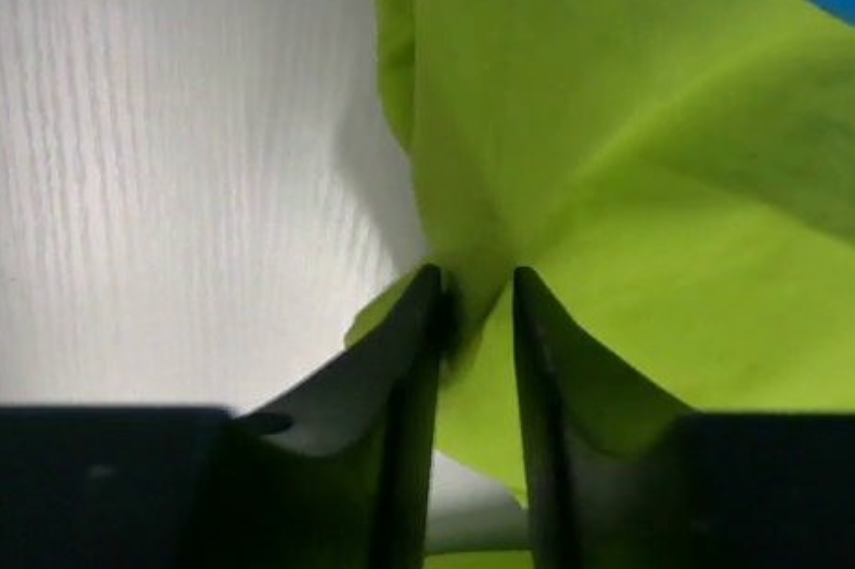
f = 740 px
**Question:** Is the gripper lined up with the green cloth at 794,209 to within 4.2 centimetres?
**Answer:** no

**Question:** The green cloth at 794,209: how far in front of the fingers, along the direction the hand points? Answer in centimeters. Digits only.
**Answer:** 4.9

